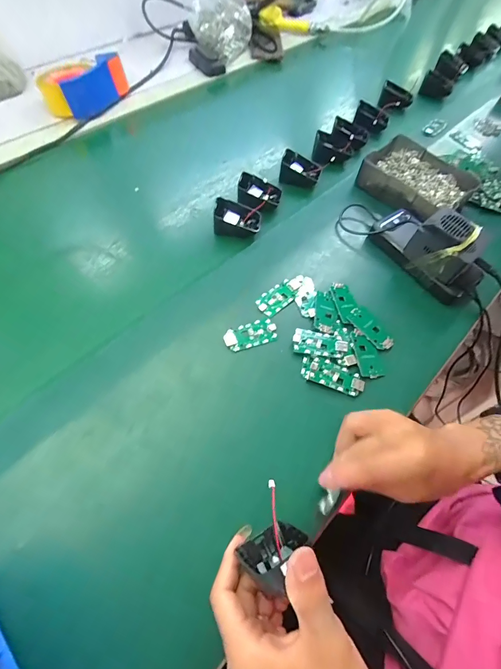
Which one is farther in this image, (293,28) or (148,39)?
(293,28)

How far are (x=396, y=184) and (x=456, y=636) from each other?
1.833 feet

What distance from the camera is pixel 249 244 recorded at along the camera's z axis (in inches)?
19.75

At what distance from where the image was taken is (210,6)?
78.0 cm

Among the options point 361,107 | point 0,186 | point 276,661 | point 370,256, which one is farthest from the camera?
point 361,107

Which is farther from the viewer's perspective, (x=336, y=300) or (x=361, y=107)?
(x=361, y=107)

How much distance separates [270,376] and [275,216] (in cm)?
25.9

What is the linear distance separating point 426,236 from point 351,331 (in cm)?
15.6

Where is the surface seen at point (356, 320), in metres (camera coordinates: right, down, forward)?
(0.135, -0.018, 0.435)

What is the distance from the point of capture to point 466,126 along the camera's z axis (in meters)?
0.69

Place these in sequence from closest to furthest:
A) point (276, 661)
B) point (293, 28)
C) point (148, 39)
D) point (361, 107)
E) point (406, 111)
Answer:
point (276, 661) → point (361, 107) → point (406, 111) → point (148, 39) → point (293, 28)

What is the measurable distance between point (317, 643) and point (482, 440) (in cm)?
24.3

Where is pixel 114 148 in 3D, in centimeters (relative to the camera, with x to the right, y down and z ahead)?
(-28.6, -39.2, 72.1)

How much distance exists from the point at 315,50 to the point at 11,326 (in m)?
1.05

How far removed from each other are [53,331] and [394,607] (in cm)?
67.3

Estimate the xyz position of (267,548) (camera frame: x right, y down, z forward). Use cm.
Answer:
(1.3, 15.9, 25.4)

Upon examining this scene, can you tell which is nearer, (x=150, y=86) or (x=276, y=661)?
(x=276, y=661)

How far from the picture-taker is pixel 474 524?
40.2 cm

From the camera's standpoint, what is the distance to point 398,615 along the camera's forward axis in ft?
1.18

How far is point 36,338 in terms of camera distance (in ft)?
2.10

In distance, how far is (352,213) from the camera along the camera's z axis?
1.746ft

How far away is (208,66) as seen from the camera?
734 mm

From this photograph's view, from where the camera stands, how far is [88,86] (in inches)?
24.28
